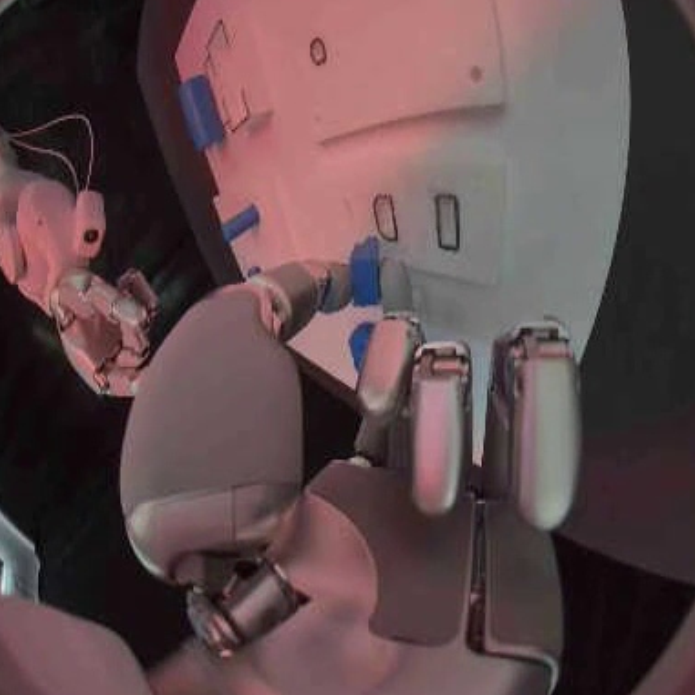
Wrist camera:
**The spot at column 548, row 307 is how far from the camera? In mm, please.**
95 mm

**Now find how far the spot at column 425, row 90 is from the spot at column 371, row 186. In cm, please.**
5.5 cm

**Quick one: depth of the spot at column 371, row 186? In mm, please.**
126 mm

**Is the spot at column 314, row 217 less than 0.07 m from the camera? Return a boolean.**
False

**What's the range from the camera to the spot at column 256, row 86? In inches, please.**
5.1 in

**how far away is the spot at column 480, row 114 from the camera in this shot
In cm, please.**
7.1 cm

